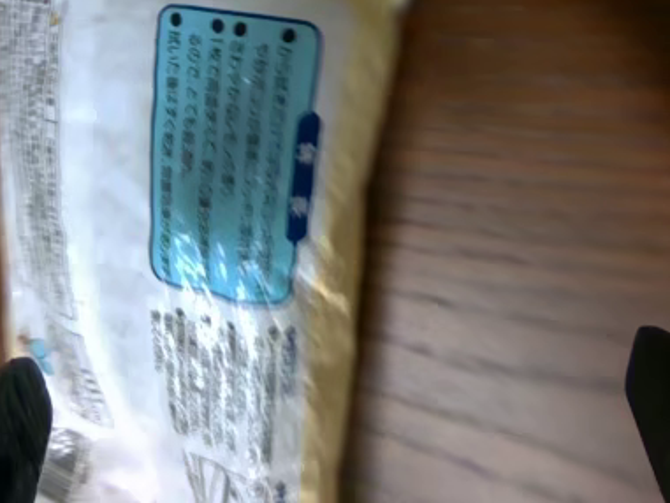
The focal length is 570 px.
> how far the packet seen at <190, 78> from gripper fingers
6.9 cm
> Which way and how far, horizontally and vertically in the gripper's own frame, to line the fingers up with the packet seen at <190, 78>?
2.8 cm left, then 4.1 cm up
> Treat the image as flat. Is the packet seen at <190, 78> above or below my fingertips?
above
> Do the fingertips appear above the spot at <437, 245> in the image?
no
